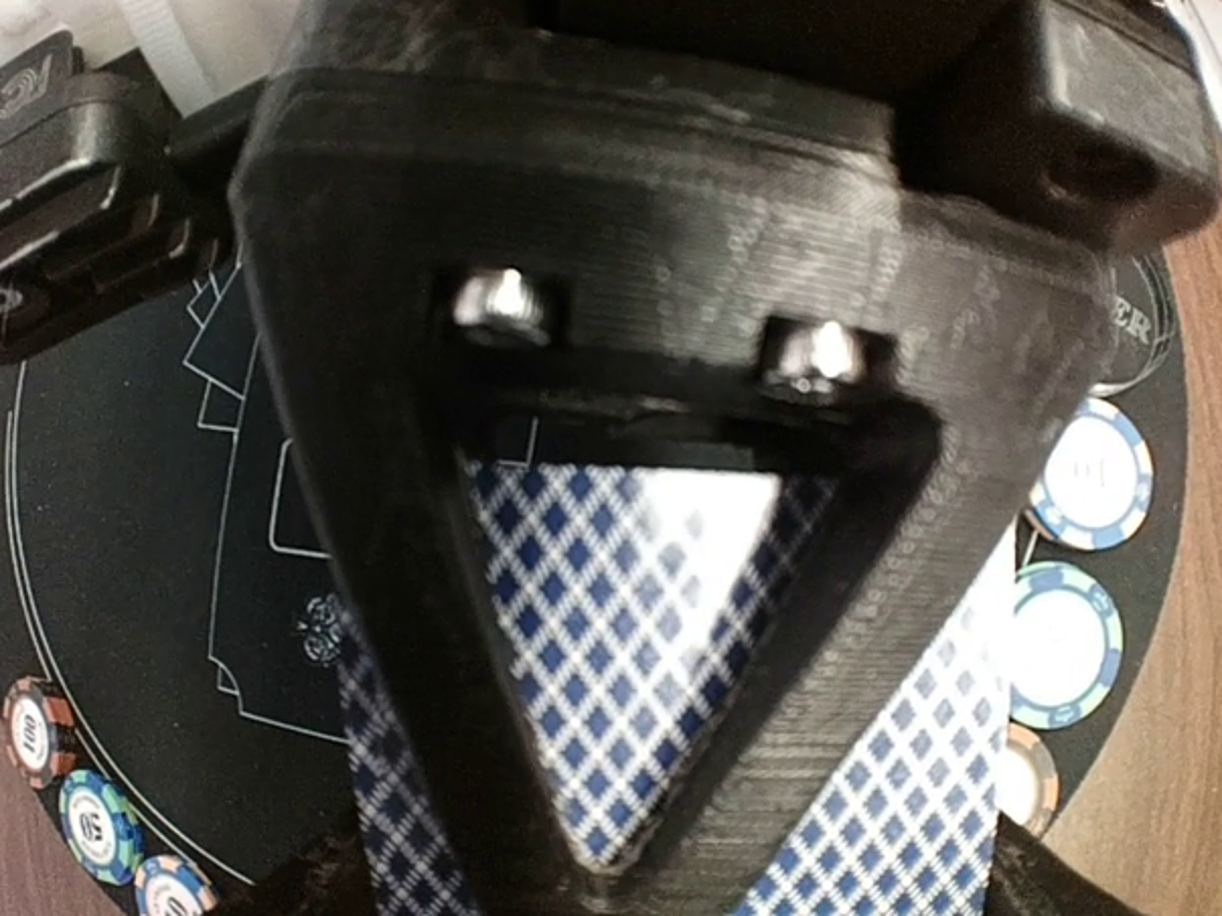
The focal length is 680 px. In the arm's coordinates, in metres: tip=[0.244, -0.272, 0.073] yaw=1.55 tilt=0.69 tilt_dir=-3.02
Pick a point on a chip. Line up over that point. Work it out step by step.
Chip: pixel (1091, 495)
Going straight down, the gripper lands at: (674, 804)
Offset right in the picture: about 0.101 m
Offset up in the picture: about 0.055 m
Picture right, in the arm's axes = (cos(yaw), sin(yaw)) = (cos(1.55), sin(1.55)) = (0.021, 1.000)
Picture up, in the arm's axes = (-sin(yaw), cos(yaw)) = (-1.000, 0.021)
Move = offset right * picture right + offset up * picture up = 0.101 * (0.021, 1.000) + 0.055 * (-1.000, 0.021) = (-0.053, 0.102) m
New position = tip + move = (0.244, -0.272) + (-0.053, 0.102) = (0.191, -0.170) m
Distance to move = sqrt((-0.053)^2 + 0.102^2) = 0.115 m
Already lined up (within 0.02 m)? 0.115 >= 0.02, so no
